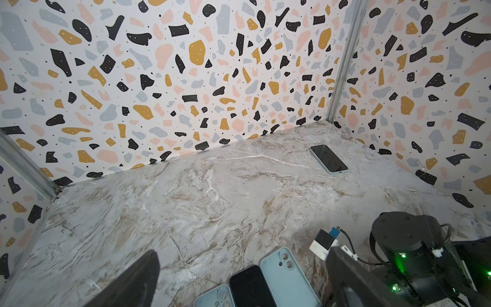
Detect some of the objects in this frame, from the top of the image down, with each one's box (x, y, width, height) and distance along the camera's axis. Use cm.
- black smartphone: [310, 145, 38, 29]; 62.3 cm
- light blue phone case: [260, 247, 61, 60]; 35.6 cm
- black smartphone: [229, 265, 47, 42]; 35.1 cm

